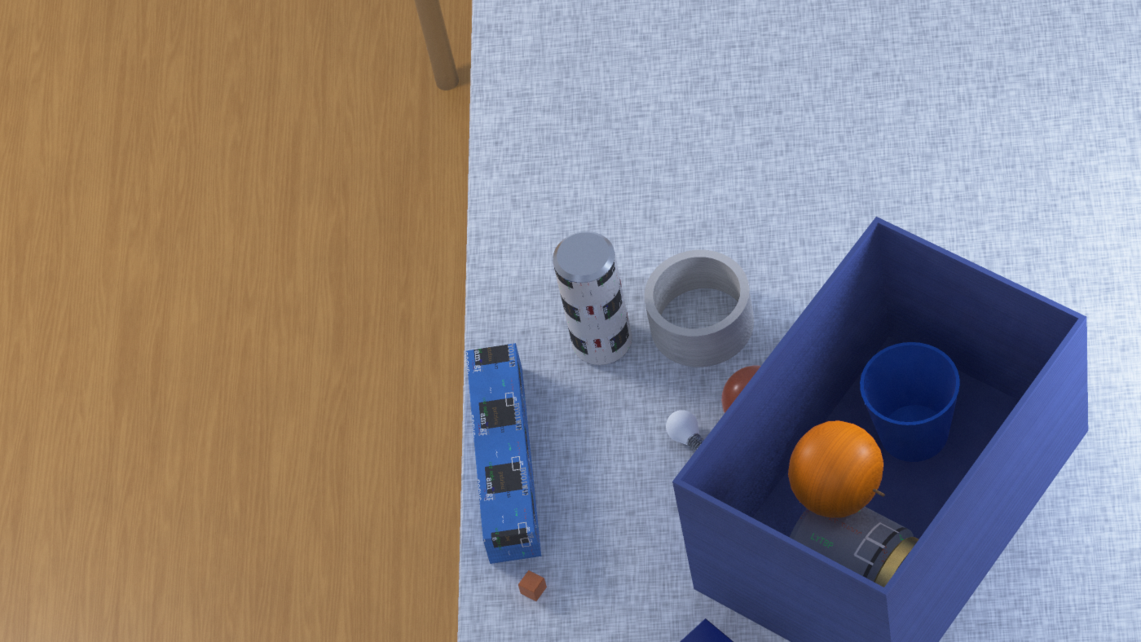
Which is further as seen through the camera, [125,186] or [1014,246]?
[125,186]

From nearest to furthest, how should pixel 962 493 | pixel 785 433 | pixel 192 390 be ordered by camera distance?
pixel 962 493 < pixel 785 433 < pixel 192 390

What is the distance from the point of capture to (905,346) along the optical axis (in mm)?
2861

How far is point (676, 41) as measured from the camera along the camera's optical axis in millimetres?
3181

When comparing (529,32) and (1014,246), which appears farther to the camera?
(529,32)

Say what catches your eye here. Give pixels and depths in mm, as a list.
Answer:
- bulb [684,428]: 2908 mm

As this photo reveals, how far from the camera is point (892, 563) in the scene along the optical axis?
2738mm

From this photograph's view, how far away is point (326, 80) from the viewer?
4.12m

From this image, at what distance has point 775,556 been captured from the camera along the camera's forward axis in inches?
106.07

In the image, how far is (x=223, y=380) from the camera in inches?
153.24

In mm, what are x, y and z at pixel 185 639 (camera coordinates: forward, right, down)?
(3703, -417, 346)

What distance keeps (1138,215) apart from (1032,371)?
9.02 inches

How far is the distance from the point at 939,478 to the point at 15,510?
1.34m

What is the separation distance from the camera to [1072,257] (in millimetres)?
2985

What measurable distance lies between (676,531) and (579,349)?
0.20 metres

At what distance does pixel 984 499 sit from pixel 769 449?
0.20 meters

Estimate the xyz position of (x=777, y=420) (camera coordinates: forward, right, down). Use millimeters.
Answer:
(2826, 171, 83)

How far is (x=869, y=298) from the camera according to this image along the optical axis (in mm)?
2882
